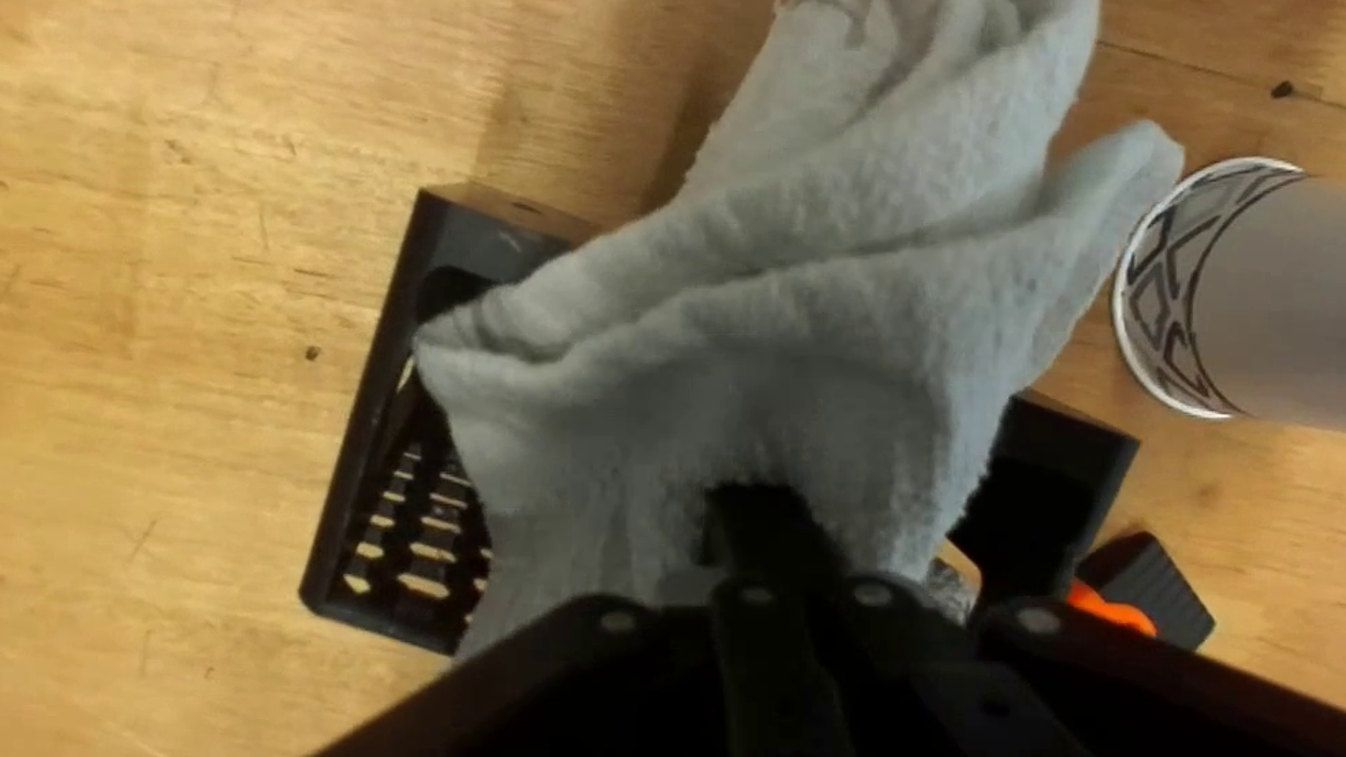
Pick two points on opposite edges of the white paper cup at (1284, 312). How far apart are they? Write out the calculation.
Real size ~ 6.7 cm
Edges: (1272, 419), (1301, 171)
Size in the image = sqrt((1301 - 1272)**2 + (419 - 171)**2) = 250 px
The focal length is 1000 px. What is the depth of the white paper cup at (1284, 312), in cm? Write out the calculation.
Depth = focal length * real size / size in the image = 1000 * 6.7 / 250 = 26.8 cm
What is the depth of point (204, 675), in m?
0.329
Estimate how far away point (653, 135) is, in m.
0.292
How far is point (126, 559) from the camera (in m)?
0.319
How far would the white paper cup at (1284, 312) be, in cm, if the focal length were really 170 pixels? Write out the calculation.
Depth = focal length * real size / size in the image = 170 * 6.7 / 250 = 4.6 cm
